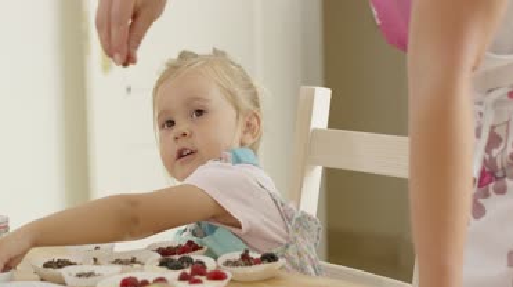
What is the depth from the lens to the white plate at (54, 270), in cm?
213.9
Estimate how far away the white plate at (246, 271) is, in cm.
203.8
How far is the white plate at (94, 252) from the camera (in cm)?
229.0
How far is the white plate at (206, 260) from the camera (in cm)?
210.3
